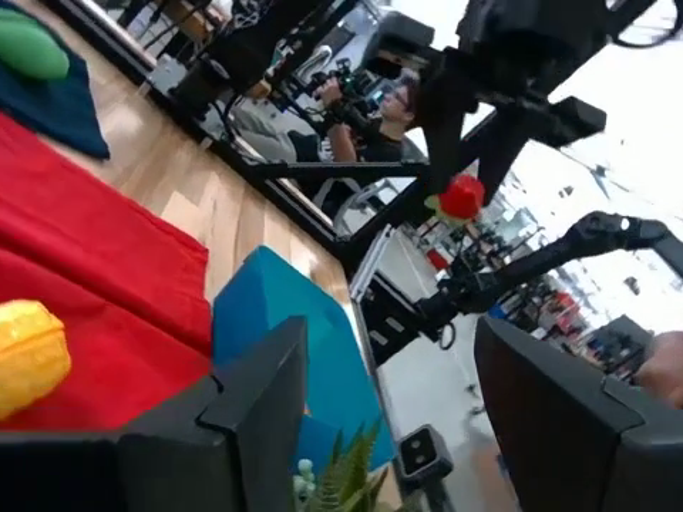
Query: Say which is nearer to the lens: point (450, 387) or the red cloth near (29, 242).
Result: the red cloth near (29, 242)
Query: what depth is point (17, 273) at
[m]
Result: roughly 0.27 m
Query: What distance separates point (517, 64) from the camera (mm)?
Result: roughly 323 mm
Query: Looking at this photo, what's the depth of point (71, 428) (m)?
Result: roughly 0.24 m
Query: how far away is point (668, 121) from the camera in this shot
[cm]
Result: roughly 320 cm
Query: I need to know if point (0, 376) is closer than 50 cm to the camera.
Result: yep
